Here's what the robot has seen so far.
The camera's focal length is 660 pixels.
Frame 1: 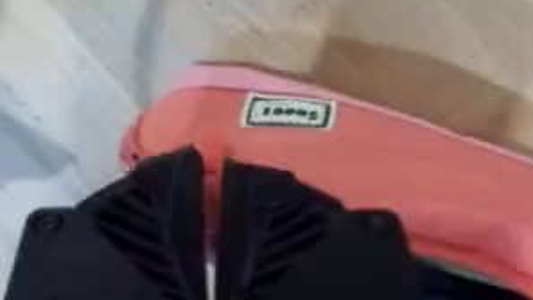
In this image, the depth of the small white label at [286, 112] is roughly 264 mm.
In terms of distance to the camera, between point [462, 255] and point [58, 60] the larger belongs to point [58, 60].
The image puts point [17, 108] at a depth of 323 mm.
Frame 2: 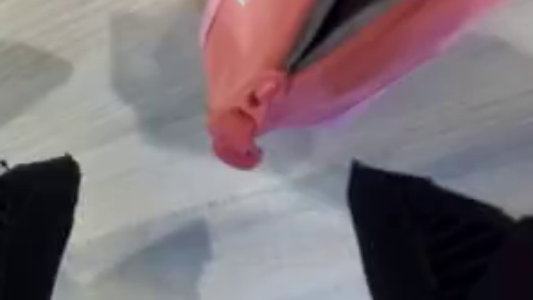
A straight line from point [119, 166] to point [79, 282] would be 81 mm long.
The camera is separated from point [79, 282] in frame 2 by 363 mm.
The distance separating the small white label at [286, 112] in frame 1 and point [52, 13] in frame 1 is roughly 126 mm.
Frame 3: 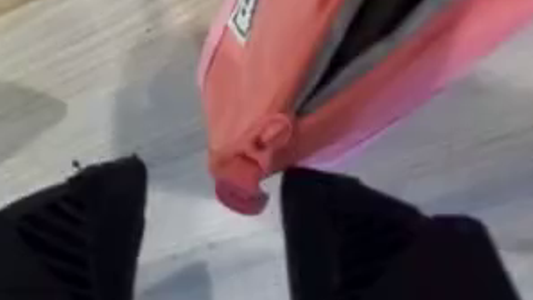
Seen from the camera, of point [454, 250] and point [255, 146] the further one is point [255, 146].
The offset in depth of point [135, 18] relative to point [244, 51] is 54 mm.
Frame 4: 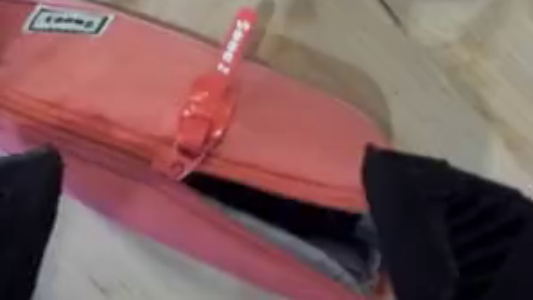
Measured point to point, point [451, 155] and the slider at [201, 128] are 150 mm apart.
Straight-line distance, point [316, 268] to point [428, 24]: 130 mm.
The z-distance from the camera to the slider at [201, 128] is 242 mm.
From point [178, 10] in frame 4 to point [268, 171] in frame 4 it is 110 mm.
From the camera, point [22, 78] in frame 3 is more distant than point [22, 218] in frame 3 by 149 mm.
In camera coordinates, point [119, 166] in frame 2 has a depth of 327 mm.
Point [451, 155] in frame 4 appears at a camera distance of 338 mm.
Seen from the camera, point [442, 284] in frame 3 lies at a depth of 130 mm.
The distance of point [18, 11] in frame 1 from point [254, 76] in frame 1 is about 120 mm.
